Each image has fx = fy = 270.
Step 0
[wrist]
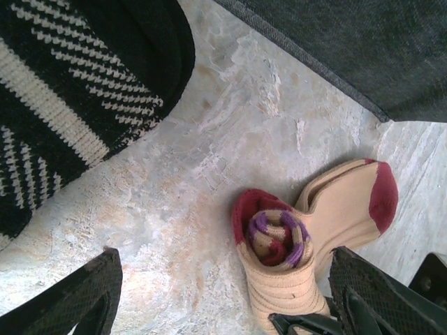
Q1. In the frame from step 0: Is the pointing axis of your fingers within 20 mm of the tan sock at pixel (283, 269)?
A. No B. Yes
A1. A. No

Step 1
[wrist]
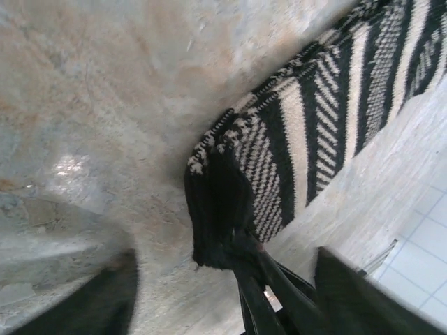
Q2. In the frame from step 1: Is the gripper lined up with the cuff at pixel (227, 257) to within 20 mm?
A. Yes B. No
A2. A. Yes

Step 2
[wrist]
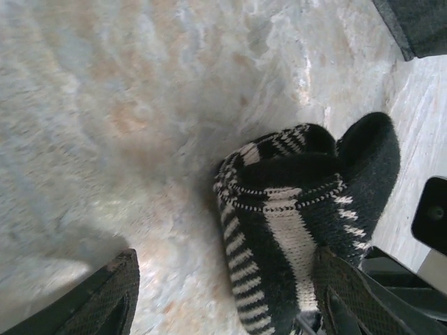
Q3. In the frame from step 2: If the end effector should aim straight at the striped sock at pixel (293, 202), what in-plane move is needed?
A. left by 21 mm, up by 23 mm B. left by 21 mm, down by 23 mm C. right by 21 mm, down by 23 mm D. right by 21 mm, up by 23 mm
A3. D. right by 21 mm, up by 23 mm

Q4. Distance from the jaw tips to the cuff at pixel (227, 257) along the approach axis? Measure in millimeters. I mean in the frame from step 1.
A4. 10 mm.

